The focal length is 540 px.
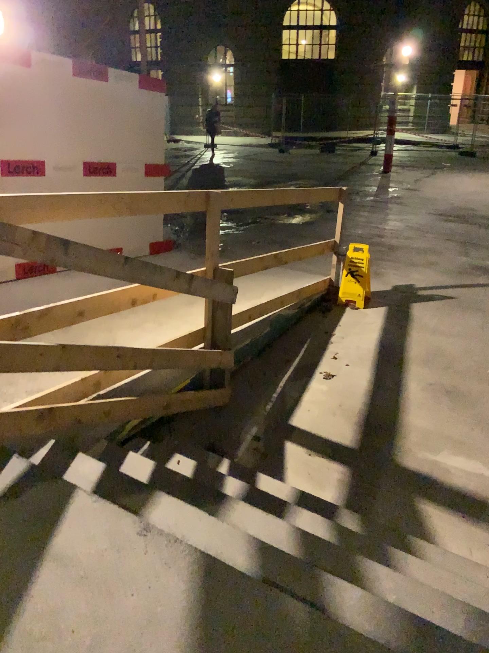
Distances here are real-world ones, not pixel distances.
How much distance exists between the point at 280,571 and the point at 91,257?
61.4 inches

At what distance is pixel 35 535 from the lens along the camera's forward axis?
177cm

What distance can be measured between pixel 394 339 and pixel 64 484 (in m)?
3.55

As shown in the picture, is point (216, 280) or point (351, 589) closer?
point (351, 589)

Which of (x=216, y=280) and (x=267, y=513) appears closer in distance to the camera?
(x=267, y=513)

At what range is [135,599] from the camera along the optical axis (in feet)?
5.08

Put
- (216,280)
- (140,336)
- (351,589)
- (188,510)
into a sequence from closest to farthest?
(351,589) < (188,510) < (216,280) < (140,336)

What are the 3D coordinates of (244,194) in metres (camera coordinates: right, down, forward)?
(0.01, -0.94, 4.07)

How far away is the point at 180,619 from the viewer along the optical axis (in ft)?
4.88

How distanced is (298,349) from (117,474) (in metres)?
2.67

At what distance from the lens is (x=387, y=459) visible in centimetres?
343

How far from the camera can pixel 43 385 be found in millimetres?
2615

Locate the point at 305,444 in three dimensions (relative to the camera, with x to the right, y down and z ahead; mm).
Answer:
(412, 825, 3582)

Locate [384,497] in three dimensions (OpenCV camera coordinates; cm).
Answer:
(81, 102, 309)

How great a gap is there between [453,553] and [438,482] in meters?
0.63

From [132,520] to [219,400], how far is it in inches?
78.9

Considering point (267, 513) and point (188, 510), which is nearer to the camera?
point (188, 510)

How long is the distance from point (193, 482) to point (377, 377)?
86.9 inches

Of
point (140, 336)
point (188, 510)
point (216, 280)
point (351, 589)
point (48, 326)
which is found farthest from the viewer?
point (140, 336)

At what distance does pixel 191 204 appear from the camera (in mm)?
3367

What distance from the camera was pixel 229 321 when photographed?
13.8 ft

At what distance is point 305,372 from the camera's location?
444 centimetres

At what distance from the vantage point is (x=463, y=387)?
4129mm
